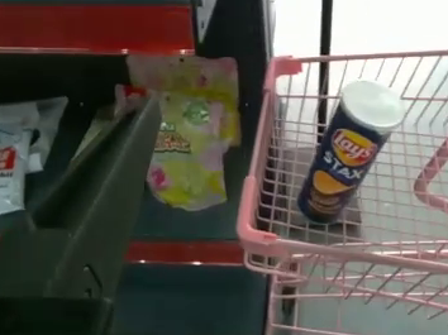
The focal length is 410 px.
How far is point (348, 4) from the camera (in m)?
2.035
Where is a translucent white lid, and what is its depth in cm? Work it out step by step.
Location: (371, 104)
Edge pixels: (342, 90), (401, 119)
Apparent span = √((401 − 342)² + (119 − 90)²) = 66 px
Real span ≈ 6.5 cm
Depth = focal length × real span / apparent span = 410 × 6.5 / 66 = 40.4 cm
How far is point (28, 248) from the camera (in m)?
0.071
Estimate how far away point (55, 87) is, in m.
0.813
